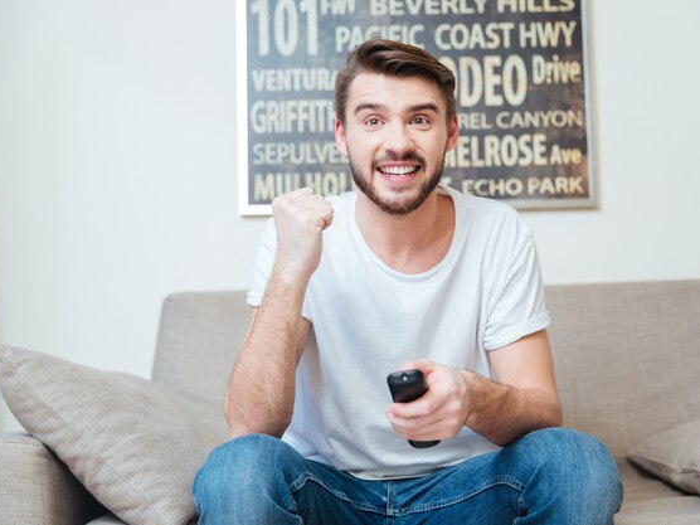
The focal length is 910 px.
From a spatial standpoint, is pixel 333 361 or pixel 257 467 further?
pixel 333 361

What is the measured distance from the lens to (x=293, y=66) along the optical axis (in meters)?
2.51

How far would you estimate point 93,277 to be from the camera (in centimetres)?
250

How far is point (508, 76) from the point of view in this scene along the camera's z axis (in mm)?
2504

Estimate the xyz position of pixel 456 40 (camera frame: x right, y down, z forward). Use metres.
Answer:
(0.29, -0.61, 2.51)

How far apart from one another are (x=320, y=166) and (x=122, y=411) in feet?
3.49

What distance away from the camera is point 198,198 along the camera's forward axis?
8.22 ft

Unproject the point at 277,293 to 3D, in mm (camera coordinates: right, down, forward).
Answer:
(-128, 56, 1609)

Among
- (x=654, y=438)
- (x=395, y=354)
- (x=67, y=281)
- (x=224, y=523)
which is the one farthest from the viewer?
(x=67, y=281)

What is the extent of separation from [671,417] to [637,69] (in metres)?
0.98

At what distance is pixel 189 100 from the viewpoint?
2514 millimetres

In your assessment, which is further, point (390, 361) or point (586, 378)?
point (586, 378)

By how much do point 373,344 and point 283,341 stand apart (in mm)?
211

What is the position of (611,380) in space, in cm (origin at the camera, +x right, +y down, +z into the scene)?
(63, 29, 218)

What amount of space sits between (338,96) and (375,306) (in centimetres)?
44

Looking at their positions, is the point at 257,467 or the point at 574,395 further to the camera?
the point at 574,395

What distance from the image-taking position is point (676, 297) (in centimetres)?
225

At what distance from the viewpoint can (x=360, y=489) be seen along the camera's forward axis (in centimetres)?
162

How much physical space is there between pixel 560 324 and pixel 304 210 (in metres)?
0.87

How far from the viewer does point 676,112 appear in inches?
99.4

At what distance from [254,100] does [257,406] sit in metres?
1.18

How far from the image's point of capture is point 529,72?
251 cm

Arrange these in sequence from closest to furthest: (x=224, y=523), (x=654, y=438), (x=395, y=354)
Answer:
1. (x=224, y=523)
2. (x=395, y=354)
3. (x=654, y=438)
